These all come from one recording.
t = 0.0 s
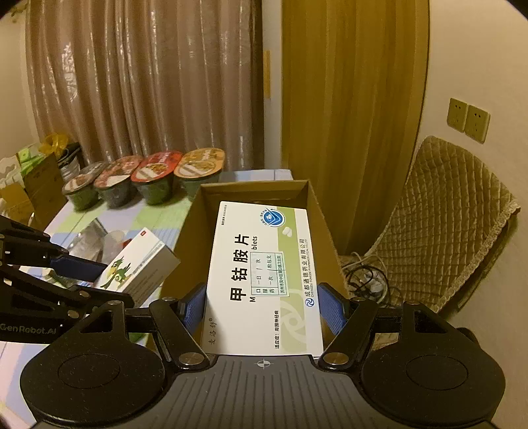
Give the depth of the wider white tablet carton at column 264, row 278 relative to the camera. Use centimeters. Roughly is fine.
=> 13 centimetres
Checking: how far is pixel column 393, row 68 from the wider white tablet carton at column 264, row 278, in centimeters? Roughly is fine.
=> 78 centimetres
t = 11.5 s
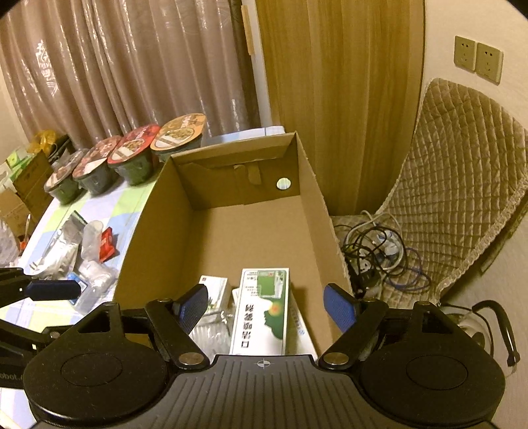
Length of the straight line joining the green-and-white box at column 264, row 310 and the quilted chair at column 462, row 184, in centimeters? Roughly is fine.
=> 53 centimetres
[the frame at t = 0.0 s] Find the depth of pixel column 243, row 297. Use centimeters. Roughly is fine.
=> 12 centimetres
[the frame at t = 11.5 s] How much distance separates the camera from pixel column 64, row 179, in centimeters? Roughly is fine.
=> 50 centimetres
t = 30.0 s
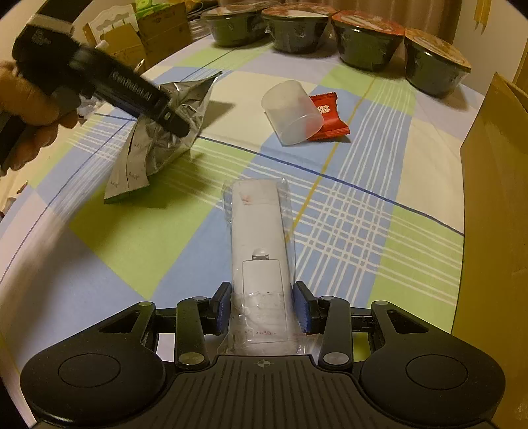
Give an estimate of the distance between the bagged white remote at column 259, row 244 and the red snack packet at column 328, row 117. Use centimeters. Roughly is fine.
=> 16 centimetres
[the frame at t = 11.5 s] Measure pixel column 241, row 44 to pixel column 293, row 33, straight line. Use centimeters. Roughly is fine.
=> 82 centimetres
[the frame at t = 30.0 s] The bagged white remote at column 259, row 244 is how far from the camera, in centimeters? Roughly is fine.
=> 14 centimetres
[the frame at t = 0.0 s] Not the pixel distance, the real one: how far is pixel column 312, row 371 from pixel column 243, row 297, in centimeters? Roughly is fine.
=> 7 centimetres
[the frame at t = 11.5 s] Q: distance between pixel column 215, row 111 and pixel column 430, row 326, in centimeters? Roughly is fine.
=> 153 centimetres
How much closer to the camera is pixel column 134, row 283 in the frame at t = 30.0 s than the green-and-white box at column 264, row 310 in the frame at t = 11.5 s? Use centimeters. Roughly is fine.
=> 7 centimetres
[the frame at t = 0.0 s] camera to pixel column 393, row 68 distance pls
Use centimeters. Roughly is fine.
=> 56 centimetres
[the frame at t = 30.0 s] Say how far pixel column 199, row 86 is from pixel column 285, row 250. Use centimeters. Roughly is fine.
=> 18 centimetres
